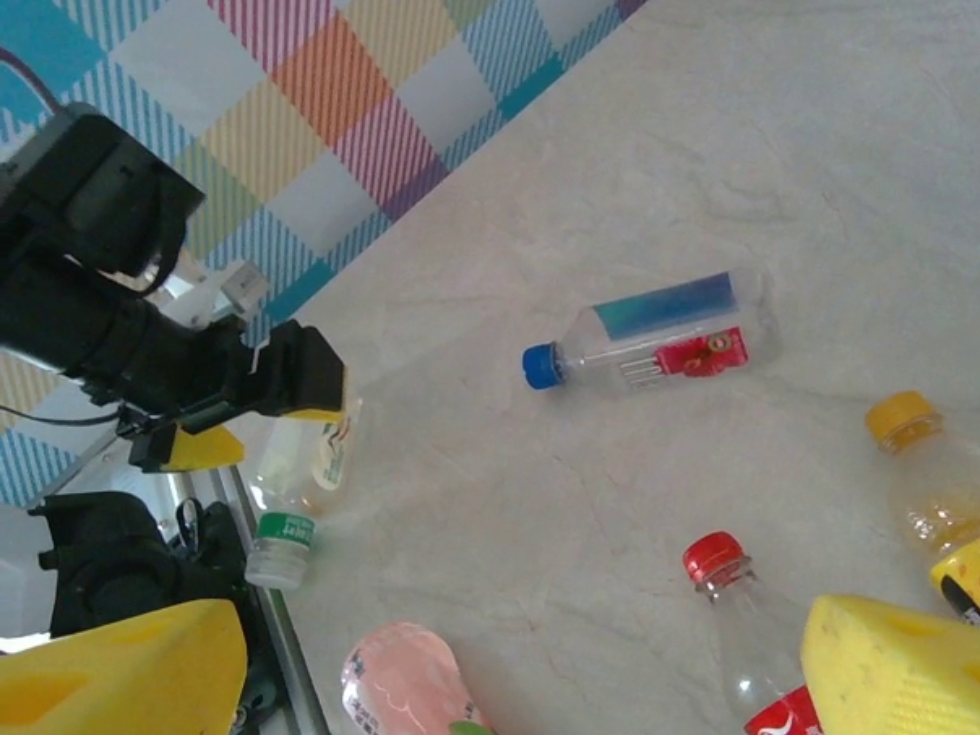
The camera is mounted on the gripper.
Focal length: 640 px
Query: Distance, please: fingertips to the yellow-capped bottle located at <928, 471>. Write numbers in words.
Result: twenty-nine centimetres
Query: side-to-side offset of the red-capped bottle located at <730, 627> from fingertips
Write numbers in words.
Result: right by eleven centimetres
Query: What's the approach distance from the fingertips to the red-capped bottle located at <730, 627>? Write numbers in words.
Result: eighteen centimetres
